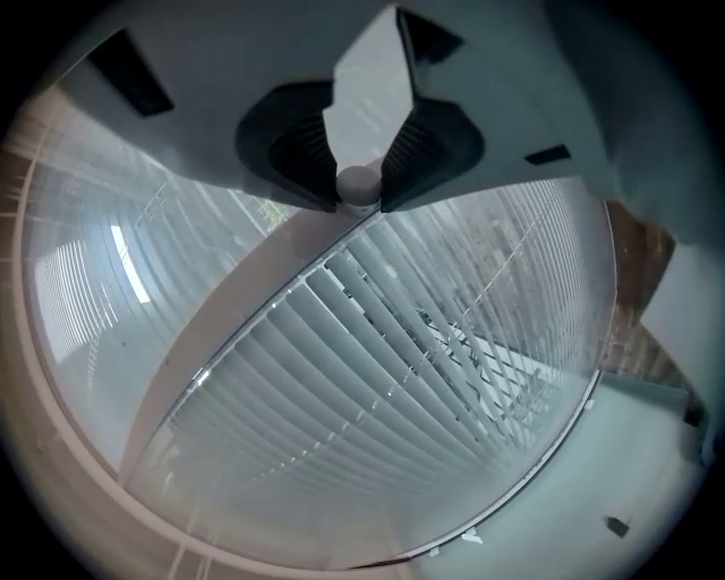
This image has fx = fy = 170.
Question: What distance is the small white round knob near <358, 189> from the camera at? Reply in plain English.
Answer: The small white round knob near <358, 189> lies at roughly 10 centimeters from the camera.

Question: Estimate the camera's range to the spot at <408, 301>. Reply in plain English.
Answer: From where the picture was taken, the spot at <408, 301> is about 17 centimeters away.

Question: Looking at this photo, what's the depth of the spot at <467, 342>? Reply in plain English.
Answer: From where the picture was taken, the spot at <467, 342> is about 19 centimeters away.

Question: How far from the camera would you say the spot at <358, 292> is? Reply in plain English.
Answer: The spot at <358, 292> has a depth from the camera of 16 centimeters.

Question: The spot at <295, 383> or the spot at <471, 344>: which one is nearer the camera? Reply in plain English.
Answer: Between the spot at <295, 383> and the spot at <471, 344>, the one more in the foreground is the spot at <295, 383>.

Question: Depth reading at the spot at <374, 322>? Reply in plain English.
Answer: In this image, the depth of the spot at <374, 322> is roughly 16 centimeters.

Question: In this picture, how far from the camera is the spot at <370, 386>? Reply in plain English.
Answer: Measured from the camera, the spot at <370, 386> is 17 centimeters away.

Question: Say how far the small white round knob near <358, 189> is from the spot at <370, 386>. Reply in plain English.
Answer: As the crow flies, the small white round knob near <358, 189> to the spot at <370, 386> is 18 centimeters.

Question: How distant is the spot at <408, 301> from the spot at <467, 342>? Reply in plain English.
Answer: The real-world distance between the spot at <467, 342> and the spot at <408, 301> is approximately 10 centimeters.

